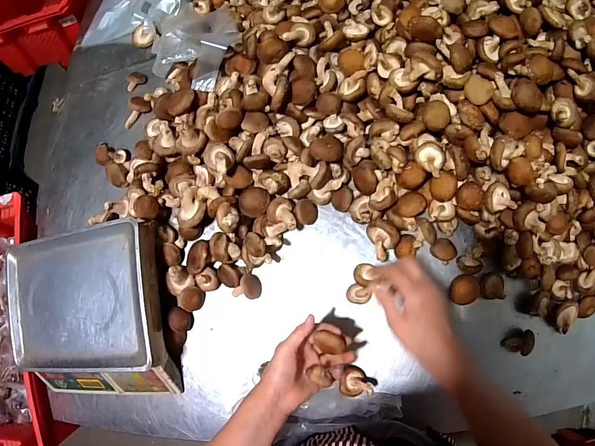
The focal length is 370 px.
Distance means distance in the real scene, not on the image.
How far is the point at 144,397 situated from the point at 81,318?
0.652ft

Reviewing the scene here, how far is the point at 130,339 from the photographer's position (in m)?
0.530

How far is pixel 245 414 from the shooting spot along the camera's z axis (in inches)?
16.53

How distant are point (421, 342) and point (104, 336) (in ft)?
1.605

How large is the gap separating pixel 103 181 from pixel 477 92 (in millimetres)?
708

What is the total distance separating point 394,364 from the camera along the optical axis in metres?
0.578

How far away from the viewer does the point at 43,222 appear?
70.3 centimetres

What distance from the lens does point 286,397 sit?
1.438 ft

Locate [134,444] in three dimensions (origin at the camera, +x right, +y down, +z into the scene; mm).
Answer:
(-745, 966, 1327)

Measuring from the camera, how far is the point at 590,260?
0.520 metres

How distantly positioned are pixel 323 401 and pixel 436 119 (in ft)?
1.516

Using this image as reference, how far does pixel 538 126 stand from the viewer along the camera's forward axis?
0.472m

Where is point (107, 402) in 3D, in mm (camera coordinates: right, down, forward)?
(-388, 349, 610)

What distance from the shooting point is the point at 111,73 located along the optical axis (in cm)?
75.9

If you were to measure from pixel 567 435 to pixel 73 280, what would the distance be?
6.177 feet

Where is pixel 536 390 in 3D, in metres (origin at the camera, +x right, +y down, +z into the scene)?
(0.445, 0.296, 0.529)

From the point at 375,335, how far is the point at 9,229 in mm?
974

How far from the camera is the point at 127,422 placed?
0.598 metres
